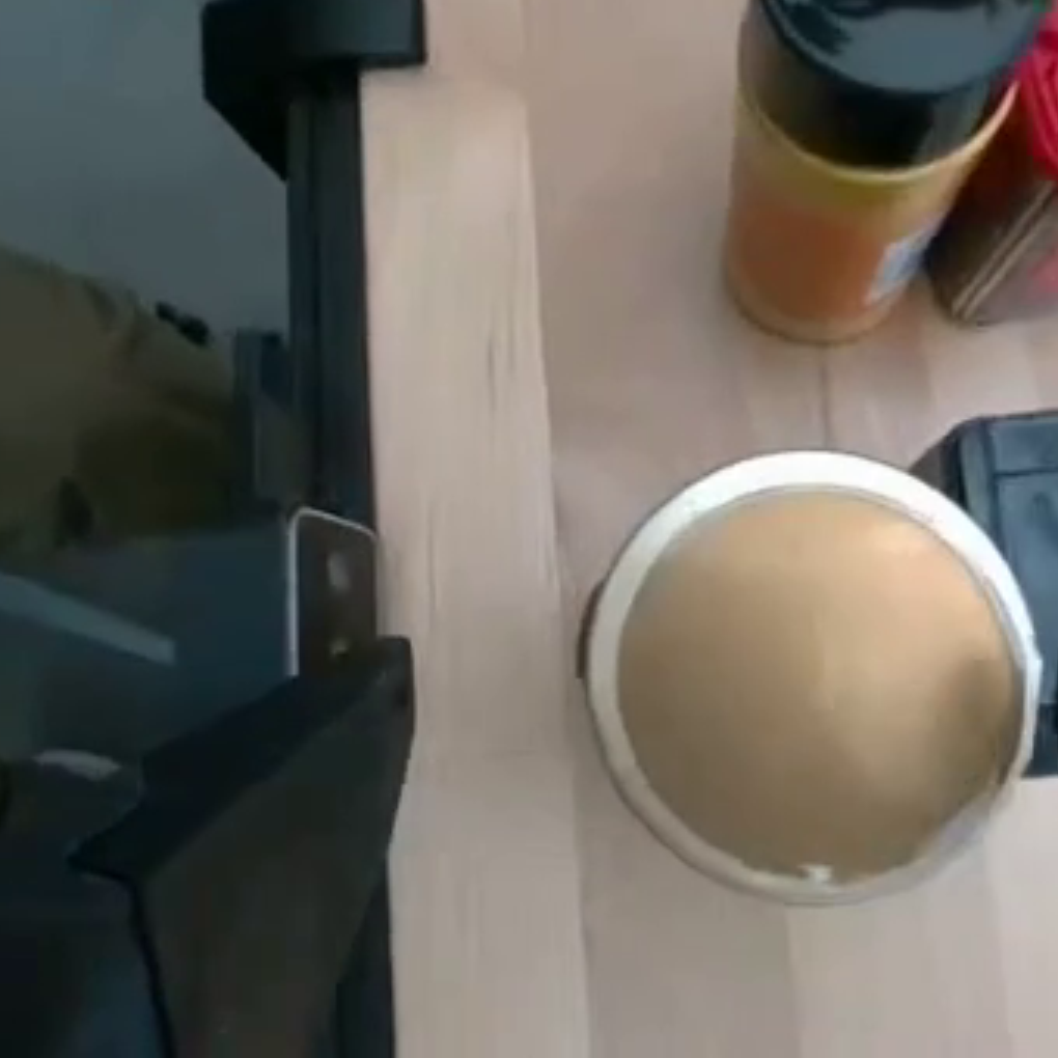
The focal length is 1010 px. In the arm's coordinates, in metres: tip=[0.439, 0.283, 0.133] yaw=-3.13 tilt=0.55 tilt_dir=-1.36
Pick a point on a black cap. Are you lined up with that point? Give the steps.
Black cap: pixel (894, 20)
Going straight down, the gripper lands at: (744, 675)
Error right in the image ≈ 0.023 m
Error up in the image ≈ 0.092 m
Image right, in the arm's axes = (cos(yaw), sin(yaw)) = (cos(-3.13), sin(-3.13)) = (-1.000, -0.012)
Image up, in the arm's axes = (-sin(yaw), cos(yaw)) = (0.012, -1.000)
Move = error right × image right + error up × image up = 0.023 × (-1.000, -0.012) + 0.092 × (0.012, -1.000) = (-0.022, -0.092) m
Goal = tip + move = (0.439, 0.283) + (-0.022, -0.092) = (0.417, 0.191) m
Length of the move = √((-0.022)² + (-0.092)²) = 0.095 m
Lined up (within 0.02 m)? 0.095 ≥ 0.02, so no
